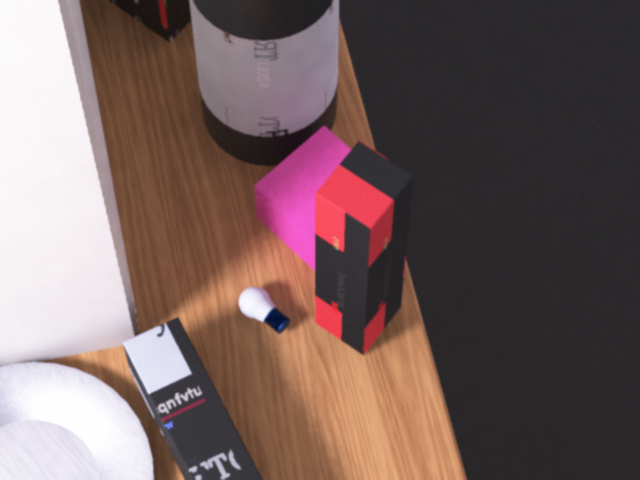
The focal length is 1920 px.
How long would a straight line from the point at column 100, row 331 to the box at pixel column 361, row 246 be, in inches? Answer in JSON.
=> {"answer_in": 7.8}
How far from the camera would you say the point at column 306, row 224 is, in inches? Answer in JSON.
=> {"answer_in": 45.8}
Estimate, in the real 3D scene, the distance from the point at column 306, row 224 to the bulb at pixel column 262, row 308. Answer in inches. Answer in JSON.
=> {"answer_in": 2.3}
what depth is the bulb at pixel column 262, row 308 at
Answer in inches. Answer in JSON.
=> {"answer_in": 46.1}
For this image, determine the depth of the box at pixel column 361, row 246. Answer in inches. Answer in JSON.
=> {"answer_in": 40.9}
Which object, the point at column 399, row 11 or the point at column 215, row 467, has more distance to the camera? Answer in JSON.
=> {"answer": "point at column 399, row 11"}
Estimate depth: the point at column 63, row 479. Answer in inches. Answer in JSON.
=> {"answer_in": 44.8}
